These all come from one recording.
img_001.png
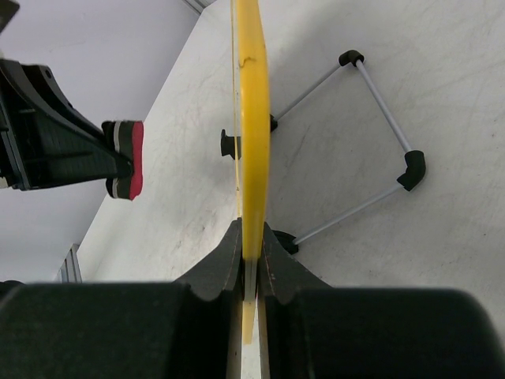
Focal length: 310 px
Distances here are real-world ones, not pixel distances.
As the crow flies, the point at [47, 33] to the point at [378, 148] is 775 mm.
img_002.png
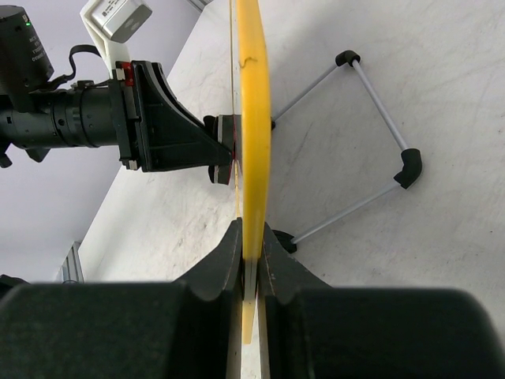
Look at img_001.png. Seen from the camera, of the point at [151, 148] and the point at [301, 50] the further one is the point at [151, 148].
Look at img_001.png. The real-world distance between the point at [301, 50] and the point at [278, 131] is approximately 108 mm.
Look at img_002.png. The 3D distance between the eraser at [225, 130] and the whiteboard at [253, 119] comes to 259 mm.
